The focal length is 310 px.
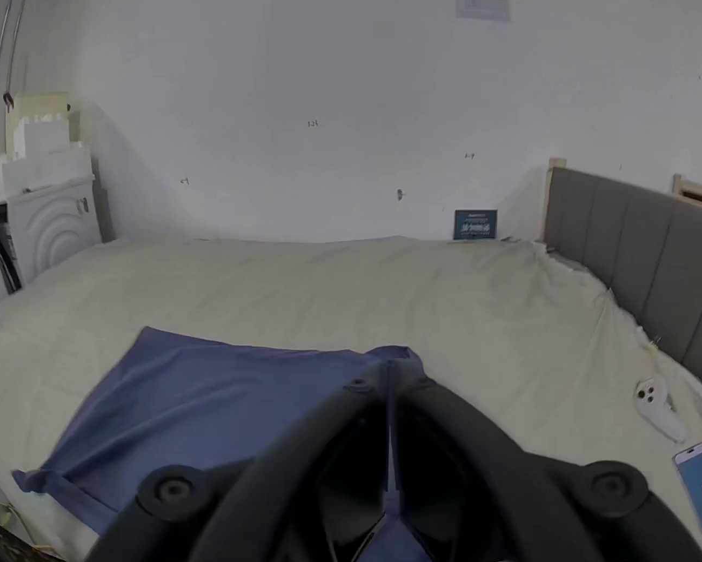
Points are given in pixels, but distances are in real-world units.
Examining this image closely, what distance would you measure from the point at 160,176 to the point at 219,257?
0.644m

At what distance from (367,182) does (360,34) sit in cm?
58.4

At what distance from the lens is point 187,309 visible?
28.37 inches

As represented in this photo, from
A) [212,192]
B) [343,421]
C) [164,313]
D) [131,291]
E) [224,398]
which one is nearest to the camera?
[343,421]

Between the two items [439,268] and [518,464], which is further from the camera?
[439,268]

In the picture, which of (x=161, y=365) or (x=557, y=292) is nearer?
(x=161, y=365)

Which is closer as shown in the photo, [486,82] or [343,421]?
[343,421]

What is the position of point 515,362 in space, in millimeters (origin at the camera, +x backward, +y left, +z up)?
(-491, -287, -157)

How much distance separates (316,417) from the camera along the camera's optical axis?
0.258 ft

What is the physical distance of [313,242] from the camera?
1.167 metres

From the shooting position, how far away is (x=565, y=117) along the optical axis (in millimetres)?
885

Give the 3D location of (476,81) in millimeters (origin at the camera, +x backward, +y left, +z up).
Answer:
(-902, -455, 731)

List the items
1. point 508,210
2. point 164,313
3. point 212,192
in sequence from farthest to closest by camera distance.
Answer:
point 212,192 → point 508,210 → point 164,313

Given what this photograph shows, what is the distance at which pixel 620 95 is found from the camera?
779mm

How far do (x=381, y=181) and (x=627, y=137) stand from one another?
44.75 inches

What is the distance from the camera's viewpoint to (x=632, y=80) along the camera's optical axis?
0.727 meters

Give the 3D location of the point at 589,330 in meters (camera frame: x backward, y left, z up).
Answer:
(-0.505, -0.484, -0.124)

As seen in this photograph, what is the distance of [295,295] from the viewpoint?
79.0cm

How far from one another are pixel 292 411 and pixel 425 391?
42.4cm

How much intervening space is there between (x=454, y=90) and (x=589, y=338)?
0.950 meters

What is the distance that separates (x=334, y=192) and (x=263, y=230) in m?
0.357

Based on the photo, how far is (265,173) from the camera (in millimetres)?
1180

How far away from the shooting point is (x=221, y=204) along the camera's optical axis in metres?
1.268
